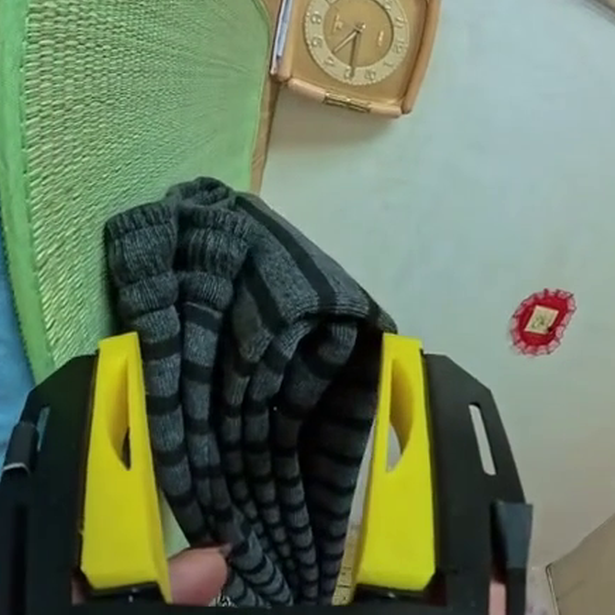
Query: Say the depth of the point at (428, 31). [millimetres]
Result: About 893 mm
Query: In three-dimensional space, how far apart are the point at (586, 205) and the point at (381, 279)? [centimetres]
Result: About 75.3 cm
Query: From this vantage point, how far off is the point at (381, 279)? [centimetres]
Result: About 127.9 cm
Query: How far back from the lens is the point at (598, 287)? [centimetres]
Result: About 128.0 cm
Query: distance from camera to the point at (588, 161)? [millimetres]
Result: About 1078 mm
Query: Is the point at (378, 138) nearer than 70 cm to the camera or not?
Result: No
